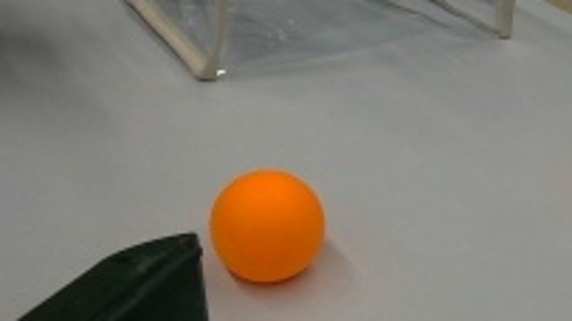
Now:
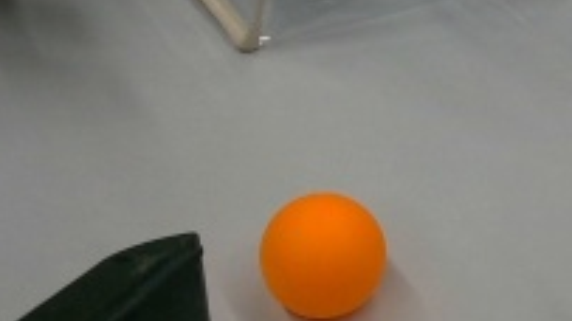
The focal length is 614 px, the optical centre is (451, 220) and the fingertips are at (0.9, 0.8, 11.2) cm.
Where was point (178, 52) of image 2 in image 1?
[143, 80]
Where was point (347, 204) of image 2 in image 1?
[291, 180]
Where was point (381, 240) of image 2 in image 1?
[320, 213]
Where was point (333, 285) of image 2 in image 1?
[276, 252]
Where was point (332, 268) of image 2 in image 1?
[275, 231]
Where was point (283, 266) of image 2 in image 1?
[231, 230]
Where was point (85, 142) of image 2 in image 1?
[56, 148]
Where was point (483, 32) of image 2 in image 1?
[422, 71]
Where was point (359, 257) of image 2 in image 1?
[300, 227]
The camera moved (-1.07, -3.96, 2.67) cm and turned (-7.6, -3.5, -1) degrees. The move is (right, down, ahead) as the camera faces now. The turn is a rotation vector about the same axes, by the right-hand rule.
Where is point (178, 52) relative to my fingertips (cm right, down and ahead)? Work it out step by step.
In image 1: (143, 80)
Lens distortion: small
With the camera's turn undone = (143, 80) rotated by (7.6, 3.5, 1) degrees = (181, -9)
Disparity in y = -9 - 52 = -61 px
Pixels from centre = -9 - 220 = -229 px
Depth = (focal length * move down - pixels from centre * move ahead) / disparity = (614 * (-3.96) - (-229) * 2.67) / (-61) = (-2431.44 - (-611.43)) / (-61) = -1820.01 / (-61) = 29.8 cm
Right of the camera: about -13.3 cm
Down from the camera: about -8.3 cm
Offset = (right, down, depth) - fingertips = (-13.3, -8.3, 29.8) - (0.9, 0.8, 11.2) = (-14.2, -9.1, 18.6) cm
Is that point where the fingertips would close? no
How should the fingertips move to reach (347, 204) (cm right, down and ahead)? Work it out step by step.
In image 1: (291, 180)
Lens distortion: small
With the camera's turn undone = (291, 180) rotated by (7.6, 3.5, 1) degrees = (329, 96)
Disparity in y = 96 - 204 = -108 px
Pixels from centre = 96 - 220 = -124 px
Depth = (focal length * move down - pixels from centre * move ahead) / disparity = (614 * (-3.96) - (-124) * 2.67) / (-108) = (-2431.44 - (-331.08)) / (-108) = -2100.36 / (-108) = 19.4 cm
Right of the camera = (x - centre x) * depth / focal length = (347 - 451) * 19.4 / 614 = -3.3 cm
Down from the camera = (y - centre y) * depth / focal length = (204 - 220) * 19.4 / 614 = -0.5 cm
Offset = (right, down, depth) - fingertips = (-3.3, -0.5, 19.4) - (0.9, 0.8, 11.2) = (-4.2, -1.3, 8.2) cm
Is that point where the fingertips would close? no
